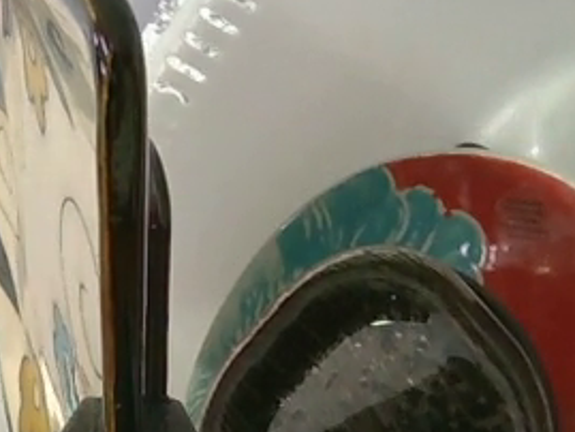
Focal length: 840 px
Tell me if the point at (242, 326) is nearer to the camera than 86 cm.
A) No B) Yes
B)
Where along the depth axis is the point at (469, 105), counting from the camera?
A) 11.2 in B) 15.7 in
B)
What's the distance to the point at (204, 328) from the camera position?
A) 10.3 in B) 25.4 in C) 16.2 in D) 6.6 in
C)
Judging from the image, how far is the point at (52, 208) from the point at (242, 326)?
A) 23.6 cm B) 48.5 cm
A)
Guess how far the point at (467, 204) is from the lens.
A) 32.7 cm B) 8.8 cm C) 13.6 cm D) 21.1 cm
A)
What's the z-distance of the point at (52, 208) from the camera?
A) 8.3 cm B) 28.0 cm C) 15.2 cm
C)
